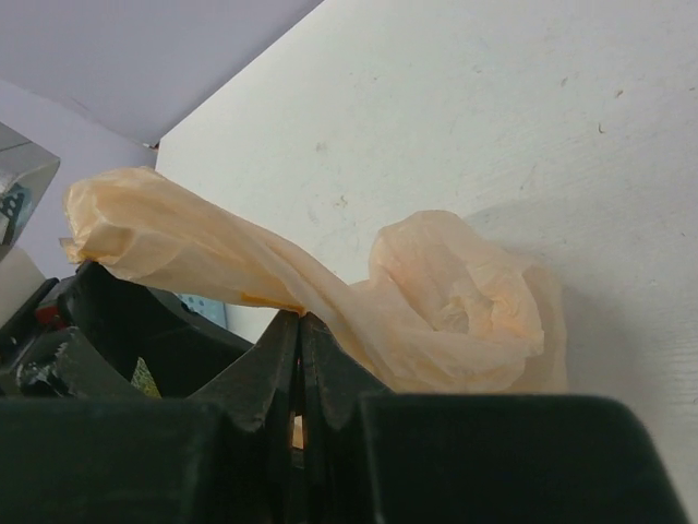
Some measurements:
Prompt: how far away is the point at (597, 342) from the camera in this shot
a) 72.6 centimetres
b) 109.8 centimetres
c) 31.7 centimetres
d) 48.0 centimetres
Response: c) 31.7 centimetres

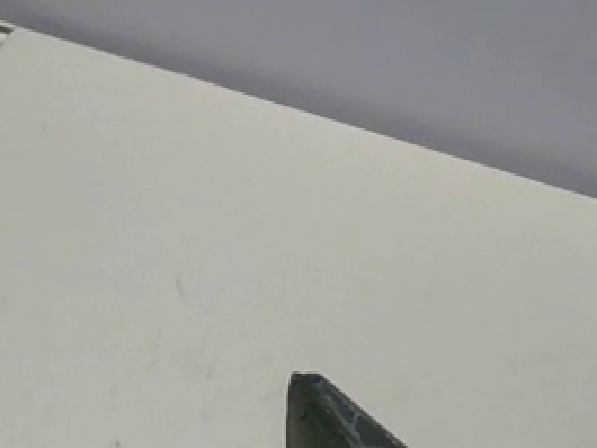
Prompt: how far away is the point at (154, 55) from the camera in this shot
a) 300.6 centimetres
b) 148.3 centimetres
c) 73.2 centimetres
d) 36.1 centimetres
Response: c) 73.2 centimetres

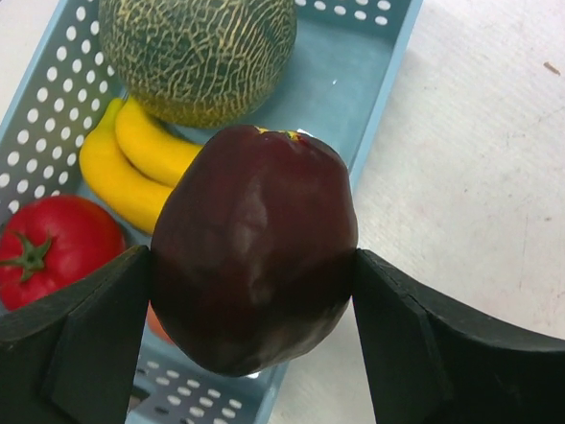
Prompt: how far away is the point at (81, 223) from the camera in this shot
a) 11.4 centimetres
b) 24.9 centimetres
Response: b) 24.9 centimetres

